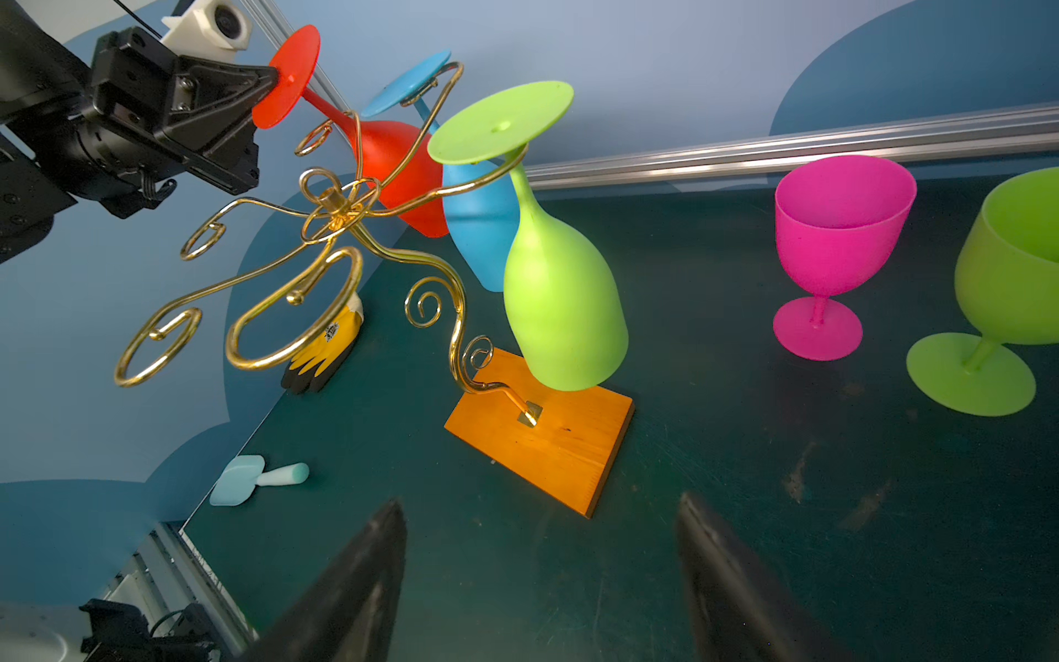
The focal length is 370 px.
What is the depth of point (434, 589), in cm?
38.6
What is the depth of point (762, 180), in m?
0.514
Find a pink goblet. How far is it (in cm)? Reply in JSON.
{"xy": [844, 201], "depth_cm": 31.8}
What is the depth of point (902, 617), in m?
0.255
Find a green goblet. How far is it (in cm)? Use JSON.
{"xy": [965, 368], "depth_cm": 31.9}
